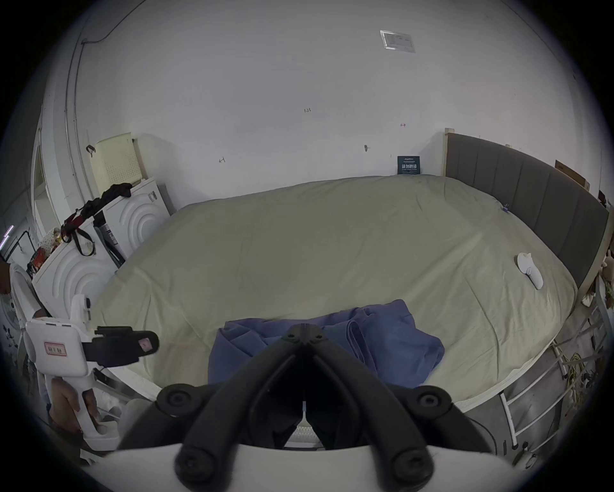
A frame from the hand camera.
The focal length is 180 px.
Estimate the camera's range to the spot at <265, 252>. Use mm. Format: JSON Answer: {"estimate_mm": 541}
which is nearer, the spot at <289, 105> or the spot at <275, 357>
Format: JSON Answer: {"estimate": "spot at <275, 357>"}
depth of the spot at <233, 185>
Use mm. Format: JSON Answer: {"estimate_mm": 1206}
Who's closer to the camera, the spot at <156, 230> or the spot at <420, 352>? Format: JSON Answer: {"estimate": "spot at <420, 352>"}
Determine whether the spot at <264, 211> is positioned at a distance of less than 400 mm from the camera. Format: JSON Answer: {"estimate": false}
